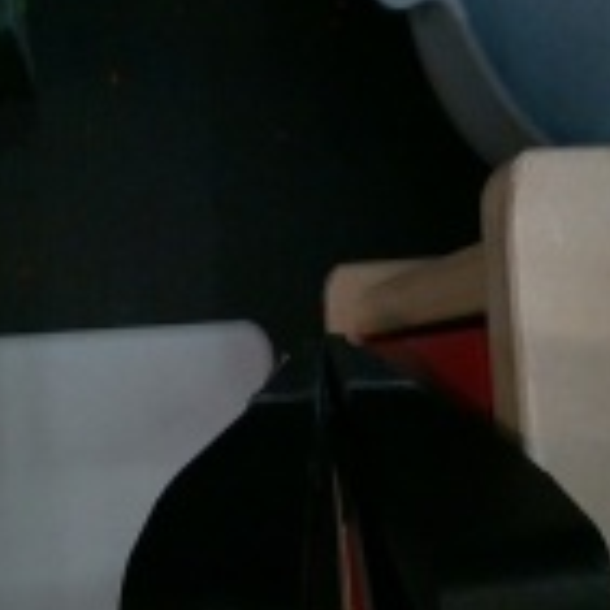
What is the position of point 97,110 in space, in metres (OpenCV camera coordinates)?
(-0.062, -0.044, 0.201)

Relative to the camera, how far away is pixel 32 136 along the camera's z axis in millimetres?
196

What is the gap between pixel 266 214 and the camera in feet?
0.689

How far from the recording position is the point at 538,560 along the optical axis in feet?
0.238

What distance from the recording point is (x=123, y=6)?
20.5 cm

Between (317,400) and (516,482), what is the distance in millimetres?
38

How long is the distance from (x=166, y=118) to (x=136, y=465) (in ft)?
0.257

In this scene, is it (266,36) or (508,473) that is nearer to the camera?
(508,473)

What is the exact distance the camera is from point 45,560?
18.7 cm

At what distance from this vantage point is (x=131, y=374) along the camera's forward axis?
0.196 m

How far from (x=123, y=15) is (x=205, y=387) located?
0.292 ft

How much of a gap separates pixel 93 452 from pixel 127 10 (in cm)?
10.0

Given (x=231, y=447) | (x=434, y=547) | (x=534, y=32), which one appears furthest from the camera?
(x=534, y=32)

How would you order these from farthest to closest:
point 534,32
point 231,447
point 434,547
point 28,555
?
point 534,32, point 28,555, point 231,447, point 434,547

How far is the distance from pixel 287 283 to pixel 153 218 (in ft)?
0.142

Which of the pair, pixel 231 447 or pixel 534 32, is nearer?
pixel 231 447

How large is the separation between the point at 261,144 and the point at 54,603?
4.61 inches

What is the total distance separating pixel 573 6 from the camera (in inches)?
9.47

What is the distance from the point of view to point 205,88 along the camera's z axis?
0.209 metres

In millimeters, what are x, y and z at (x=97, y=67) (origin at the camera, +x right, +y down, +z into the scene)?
(-63, -54, 202)

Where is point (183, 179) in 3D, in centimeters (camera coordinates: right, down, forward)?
(-3.7, -2.9, 20.5)

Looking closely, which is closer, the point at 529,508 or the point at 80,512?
the point at 529,508

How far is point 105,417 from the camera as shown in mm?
193
